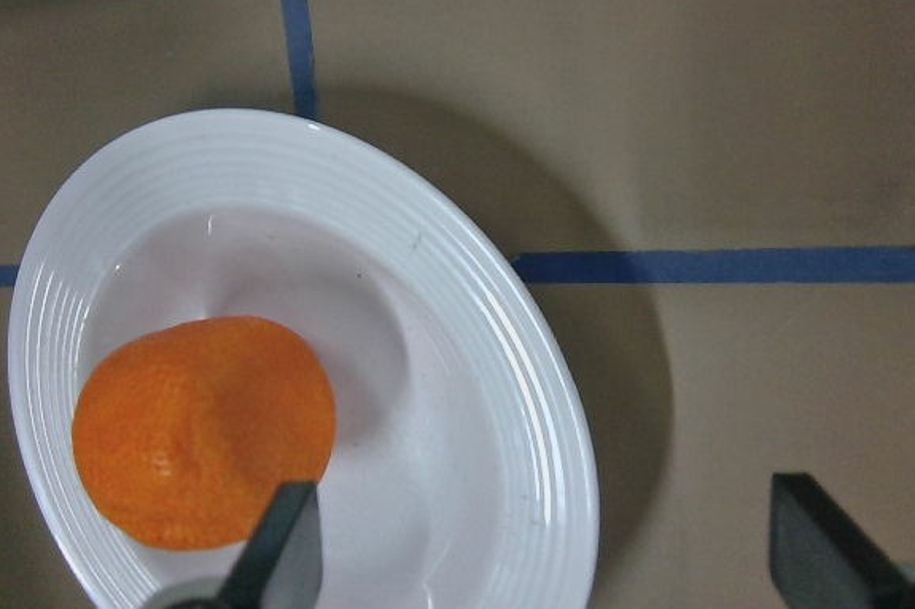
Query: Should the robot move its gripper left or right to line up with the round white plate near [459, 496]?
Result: Left
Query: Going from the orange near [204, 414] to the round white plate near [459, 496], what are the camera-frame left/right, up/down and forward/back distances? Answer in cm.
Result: Right by 6.8 cm, down by 3.6 cm and forward by 3.8 cm
